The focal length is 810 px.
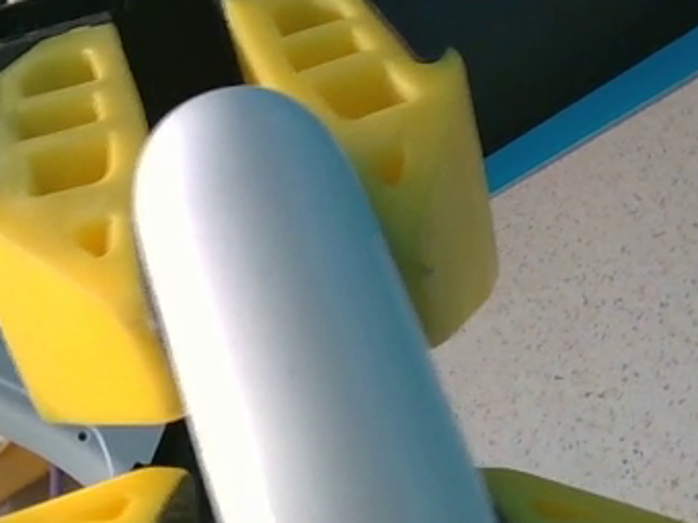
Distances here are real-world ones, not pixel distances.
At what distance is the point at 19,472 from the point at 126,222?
87.8 centimetres

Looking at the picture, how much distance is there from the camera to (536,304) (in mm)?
579

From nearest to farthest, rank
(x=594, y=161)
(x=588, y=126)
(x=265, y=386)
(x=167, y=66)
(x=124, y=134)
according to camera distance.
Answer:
(x=265, y=386)
(x=124, y=134)
(x=167, y=66)
(x=594, y=161)
(x=588, y=126)

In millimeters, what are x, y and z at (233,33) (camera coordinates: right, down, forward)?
(-18, -35, 120)

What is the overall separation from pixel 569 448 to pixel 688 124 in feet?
0.87

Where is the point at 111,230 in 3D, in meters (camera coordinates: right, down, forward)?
(-0.026, -0.003, 0.088)

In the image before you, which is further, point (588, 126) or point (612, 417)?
point (588, 126)

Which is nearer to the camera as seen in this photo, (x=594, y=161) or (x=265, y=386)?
(x=265, y=386)

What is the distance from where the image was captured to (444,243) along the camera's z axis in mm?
91

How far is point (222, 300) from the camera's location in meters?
0.07

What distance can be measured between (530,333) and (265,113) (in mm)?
511

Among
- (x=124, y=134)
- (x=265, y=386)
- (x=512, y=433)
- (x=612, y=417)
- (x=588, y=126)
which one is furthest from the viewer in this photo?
(x=588, y=126)

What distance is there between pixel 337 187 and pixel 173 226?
1.6cm

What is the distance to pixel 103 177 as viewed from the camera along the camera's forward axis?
99mm

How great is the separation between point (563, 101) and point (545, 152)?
5.9 centimetres

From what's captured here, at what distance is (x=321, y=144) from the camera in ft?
0.26

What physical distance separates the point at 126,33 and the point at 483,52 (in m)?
0.58

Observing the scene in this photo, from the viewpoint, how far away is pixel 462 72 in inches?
4.12

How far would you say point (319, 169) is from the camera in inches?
2.96

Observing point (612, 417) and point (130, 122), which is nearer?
point (130, 122)

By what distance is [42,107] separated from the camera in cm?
10.4

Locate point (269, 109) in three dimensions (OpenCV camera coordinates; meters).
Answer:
(-0.008, -0.015, 0.078)

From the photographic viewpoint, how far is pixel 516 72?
0.70m
